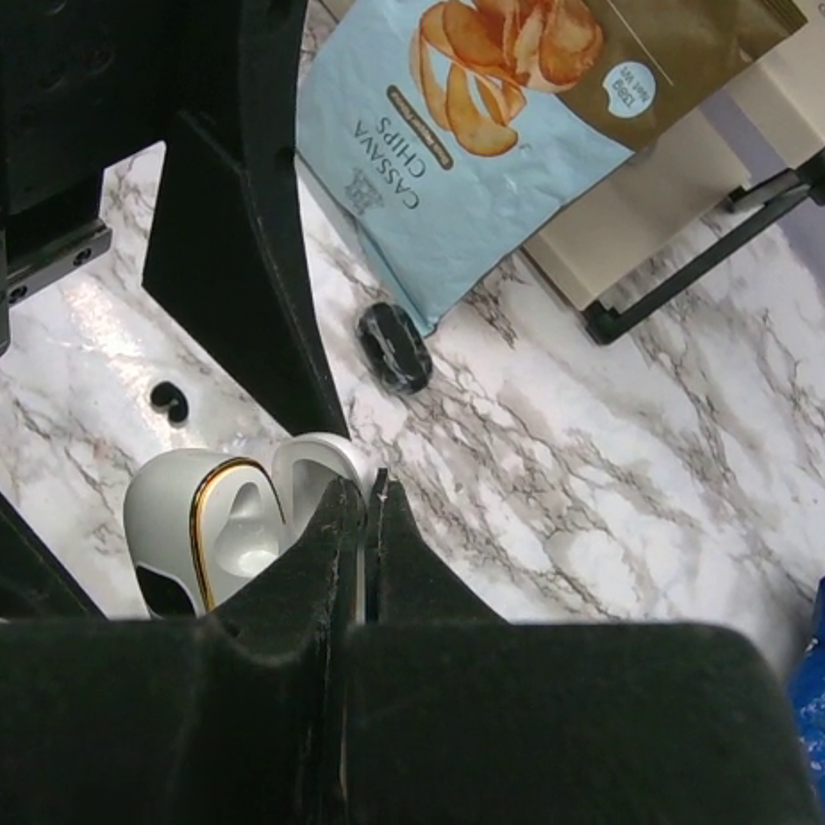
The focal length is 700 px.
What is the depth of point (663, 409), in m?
0.55
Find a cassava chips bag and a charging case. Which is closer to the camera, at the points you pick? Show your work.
Cassava chips bag: at (470, 97), depth ~ 40.5 cm
Charging case: at (208, 520), depth ~ 13.0 cm
Depths: 13.0 < 40.5
Closer: charging case
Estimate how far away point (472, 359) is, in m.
0.51
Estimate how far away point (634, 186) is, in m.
0.57
